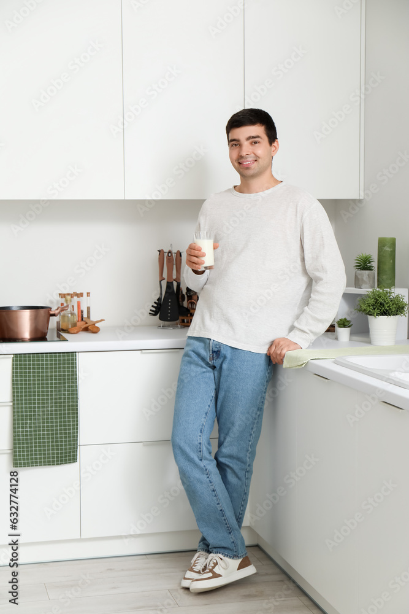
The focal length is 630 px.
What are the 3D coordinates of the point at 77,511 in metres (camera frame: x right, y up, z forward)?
(-0.48, -0.77, 2.39)

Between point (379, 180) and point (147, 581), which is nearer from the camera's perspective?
point (147, 581)

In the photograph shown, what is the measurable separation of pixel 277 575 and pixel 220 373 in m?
0.77

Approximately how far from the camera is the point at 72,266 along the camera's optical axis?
287 cm

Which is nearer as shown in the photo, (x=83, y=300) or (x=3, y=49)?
(x=3, y=49)

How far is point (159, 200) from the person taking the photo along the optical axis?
294 centimetres

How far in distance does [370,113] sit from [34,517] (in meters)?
2.13

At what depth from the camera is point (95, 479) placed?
241cm

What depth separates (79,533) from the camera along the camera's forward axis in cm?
240

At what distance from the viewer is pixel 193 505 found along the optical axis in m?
2.15

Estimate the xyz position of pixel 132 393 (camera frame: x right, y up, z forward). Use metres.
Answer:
(-0.28, -0.33, 2.43)

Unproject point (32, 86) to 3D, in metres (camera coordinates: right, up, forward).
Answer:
(-0.67, 0.86, 2.46)

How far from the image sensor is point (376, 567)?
157 centimetres

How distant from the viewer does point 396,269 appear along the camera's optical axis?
8.56 ft

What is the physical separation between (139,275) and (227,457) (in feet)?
3.57

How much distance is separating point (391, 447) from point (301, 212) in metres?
0.88

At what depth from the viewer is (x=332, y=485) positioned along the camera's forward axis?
1.83 meters

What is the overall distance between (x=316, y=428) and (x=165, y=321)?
1030 mm

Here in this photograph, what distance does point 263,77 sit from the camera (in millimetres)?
2633

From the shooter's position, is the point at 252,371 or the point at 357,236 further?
the point at 357,236

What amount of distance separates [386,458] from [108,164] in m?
1.61
